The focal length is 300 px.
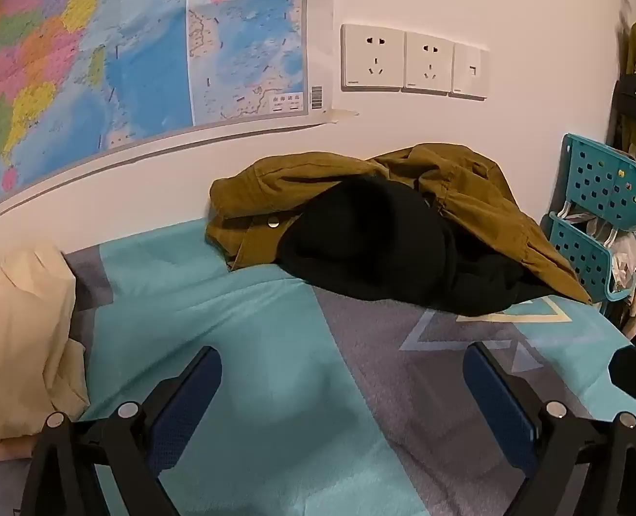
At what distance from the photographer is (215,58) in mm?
276

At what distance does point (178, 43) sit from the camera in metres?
0.25

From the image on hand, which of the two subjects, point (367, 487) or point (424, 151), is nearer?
point (367, 487)

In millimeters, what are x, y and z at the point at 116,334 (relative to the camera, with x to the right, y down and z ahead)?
(-195, 72, 237)

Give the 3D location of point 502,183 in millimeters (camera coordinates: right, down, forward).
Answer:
(241, -100, 336)

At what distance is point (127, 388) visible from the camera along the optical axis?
0.19 metres

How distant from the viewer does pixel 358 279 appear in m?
0.27

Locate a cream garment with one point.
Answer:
[14, 332]

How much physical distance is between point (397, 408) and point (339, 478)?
62mm

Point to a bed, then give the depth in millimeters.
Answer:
[252,318], 259 millimeters

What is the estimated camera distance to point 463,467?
5.17 inches

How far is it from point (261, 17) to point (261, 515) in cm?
44.7

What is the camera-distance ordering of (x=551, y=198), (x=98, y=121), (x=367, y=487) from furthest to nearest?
(x=551, y=198) → (x=98, y=121) → (x=367, y=487)

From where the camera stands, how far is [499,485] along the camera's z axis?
0.375 feet

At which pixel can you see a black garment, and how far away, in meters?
(379, 240), 0.252 meters

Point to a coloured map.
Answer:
(97, 36)

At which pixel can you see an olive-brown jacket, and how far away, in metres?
(481, 201), 0.269 metres

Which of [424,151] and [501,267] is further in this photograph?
[424,151]

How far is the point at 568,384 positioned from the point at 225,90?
45.2 cm

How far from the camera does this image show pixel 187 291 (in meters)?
0.29

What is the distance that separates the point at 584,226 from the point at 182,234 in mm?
777

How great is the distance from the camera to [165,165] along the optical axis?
0.33 meters
